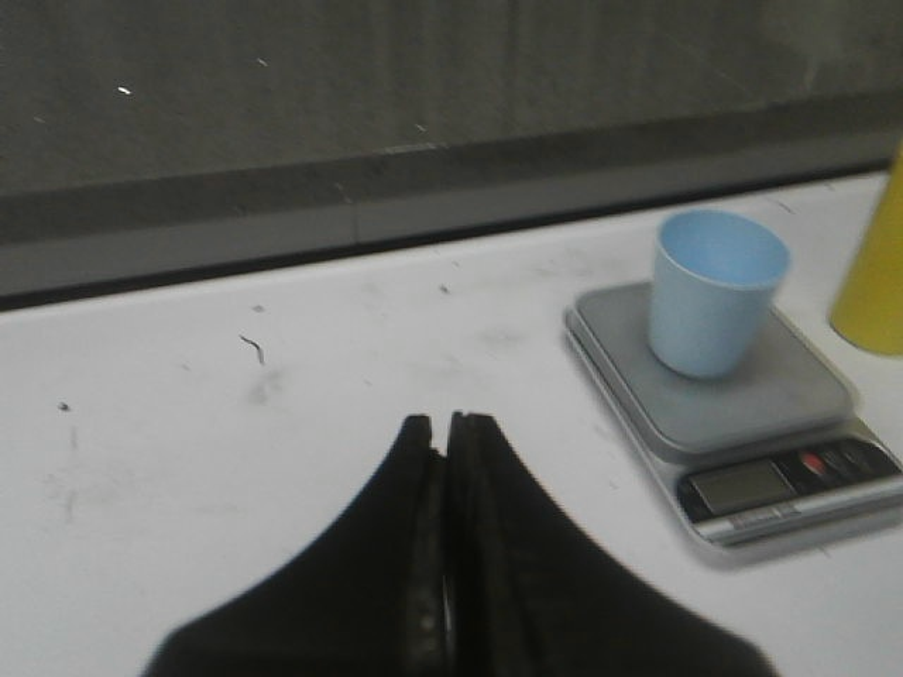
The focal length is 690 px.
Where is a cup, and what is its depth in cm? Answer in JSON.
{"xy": [723, 264], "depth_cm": 44.0}
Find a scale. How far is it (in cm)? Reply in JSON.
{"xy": [759, 454], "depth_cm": 41.5}
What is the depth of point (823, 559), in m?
0.387
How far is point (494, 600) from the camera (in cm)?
7.0
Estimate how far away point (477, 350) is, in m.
0.509
